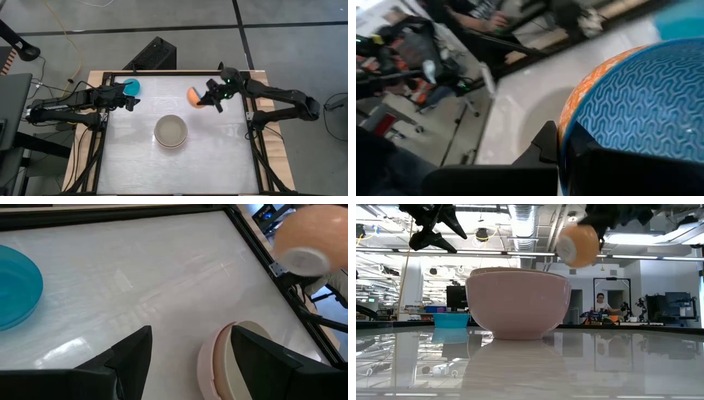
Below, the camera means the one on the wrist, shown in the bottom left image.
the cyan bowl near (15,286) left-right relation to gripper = Left
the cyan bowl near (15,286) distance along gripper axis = 14.9 centimetres
